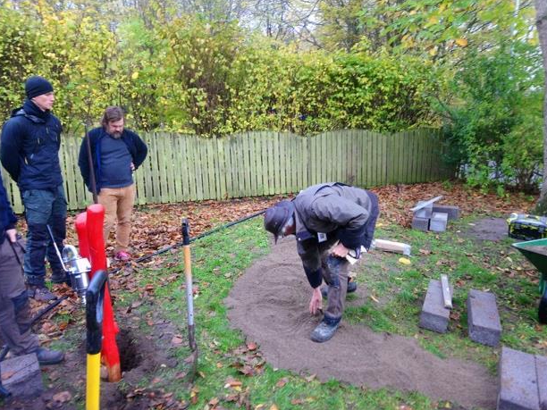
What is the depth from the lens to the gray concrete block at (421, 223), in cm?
674.6
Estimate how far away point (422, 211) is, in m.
6.867
